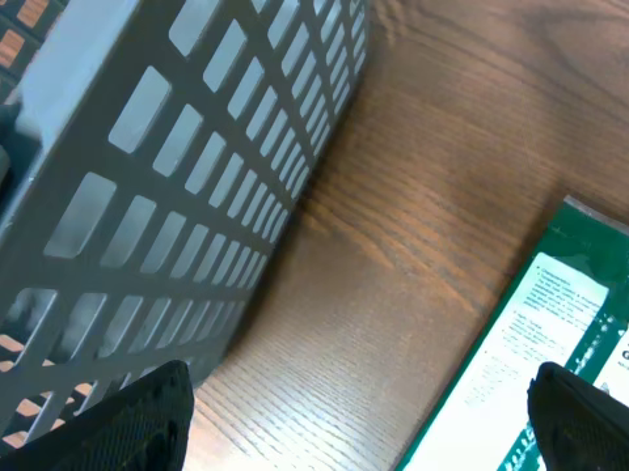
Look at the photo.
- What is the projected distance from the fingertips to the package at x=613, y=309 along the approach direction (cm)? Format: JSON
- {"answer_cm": 15.9}
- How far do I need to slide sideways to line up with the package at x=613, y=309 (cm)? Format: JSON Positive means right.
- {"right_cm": 17.0}
